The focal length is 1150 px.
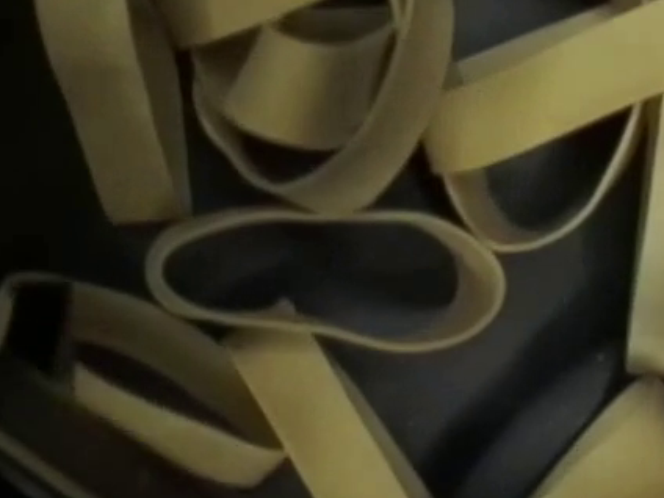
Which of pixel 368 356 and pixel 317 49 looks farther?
pixel 368 356

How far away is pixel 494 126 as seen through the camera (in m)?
0.181

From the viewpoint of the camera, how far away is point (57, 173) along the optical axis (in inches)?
7.23

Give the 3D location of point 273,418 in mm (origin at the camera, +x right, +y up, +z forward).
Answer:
(-10, -28, 191)

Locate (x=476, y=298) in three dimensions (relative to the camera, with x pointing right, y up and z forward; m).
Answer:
(0.023, -0.008, 0.195)

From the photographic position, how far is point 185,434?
19.0 cm

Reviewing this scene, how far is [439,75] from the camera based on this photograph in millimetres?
175

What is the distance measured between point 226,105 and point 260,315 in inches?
1.42

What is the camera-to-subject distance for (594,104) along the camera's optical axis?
180 millimetres

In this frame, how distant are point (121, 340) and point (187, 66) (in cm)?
4.6

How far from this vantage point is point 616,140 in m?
0.191

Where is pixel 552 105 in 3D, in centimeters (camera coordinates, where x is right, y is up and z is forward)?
(3.3, 2.2, 18.0)

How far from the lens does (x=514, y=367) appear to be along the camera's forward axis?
198 mm

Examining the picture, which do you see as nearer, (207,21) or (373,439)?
(207,21)

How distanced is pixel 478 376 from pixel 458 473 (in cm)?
1.7

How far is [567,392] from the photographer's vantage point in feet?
0.648

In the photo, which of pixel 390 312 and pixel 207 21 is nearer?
pixel 207 21

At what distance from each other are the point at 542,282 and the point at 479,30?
43 millimetres

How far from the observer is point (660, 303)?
0.620 ft

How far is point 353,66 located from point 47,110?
0.049 meters

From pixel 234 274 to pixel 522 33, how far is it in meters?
0.061
